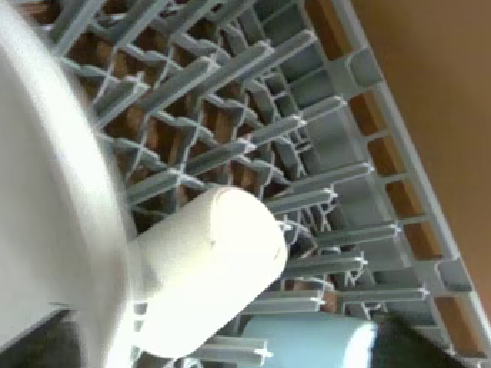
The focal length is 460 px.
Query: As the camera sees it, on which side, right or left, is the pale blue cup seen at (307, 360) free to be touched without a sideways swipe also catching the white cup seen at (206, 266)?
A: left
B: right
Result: B
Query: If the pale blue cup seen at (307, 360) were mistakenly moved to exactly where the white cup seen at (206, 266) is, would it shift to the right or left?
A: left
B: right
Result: A
